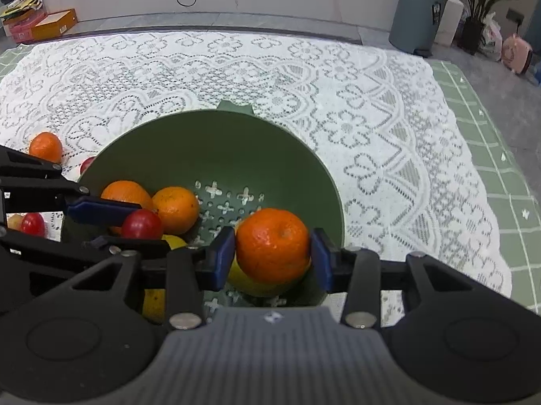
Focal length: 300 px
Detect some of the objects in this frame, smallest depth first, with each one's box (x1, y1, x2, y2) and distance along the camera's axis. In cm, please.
yellow fruit: [142, 235, 186, 324]; 16.3 cm
green plastic basket: [61, 101, 344, 306]; 27.3 cm

